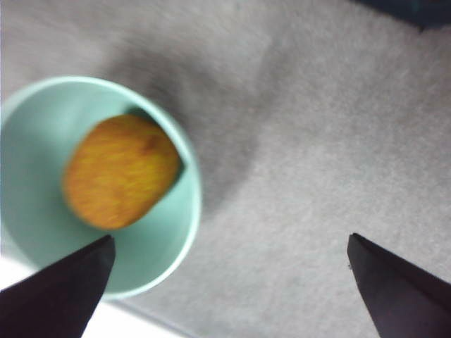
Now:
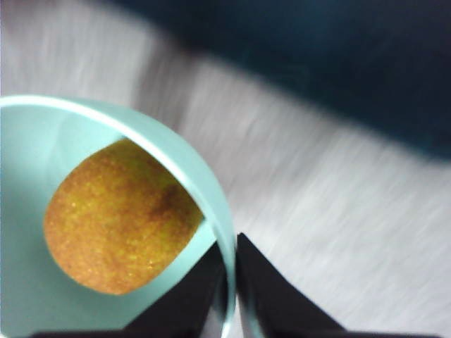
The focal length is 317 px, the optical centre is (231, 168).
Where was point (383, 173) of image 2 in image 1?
[378, 45]
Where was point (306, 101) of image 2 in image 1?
out of view
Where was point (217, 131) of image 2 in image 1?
[207, 10]
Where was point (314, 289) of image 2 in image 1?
[310, 183]
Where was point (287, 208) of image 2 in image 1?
[280, 92]
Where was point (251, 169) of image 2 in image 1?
[243, 51]
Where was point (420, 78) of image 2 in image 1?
out of view
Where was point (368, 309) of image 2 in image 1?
[366, 202]
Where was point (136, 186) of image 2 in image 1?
moved
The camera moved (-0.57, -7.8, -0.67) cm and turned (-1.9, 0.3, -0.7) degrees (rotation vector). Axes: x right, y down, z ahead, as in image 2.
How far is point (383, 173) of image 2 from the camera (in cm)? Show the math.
In image 1: (378, 45)
Lens distortion: small
Without the rotation = (378, 45) rotated by (1.9, -0.3, 0.7) degrees = (380, 35)
Shift in y = 35 − 173 = -138 px
Pixels from centre = 35 − 168 = -133 px
Depth = (focal length × move down − pixels from centre × move ahead) ÷ shift = (317 × (-7.8) − (-133) × (-0.67)) ÷ (-138) = (-2472.6 − 89.11) ÷ (-138) = -2561.71 ÷ (-138) = 18.6 cm
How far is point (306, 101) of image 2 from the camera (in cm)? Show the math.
In image 1: out of view, so can't triangulate
Depth ≈ 17.7 cm
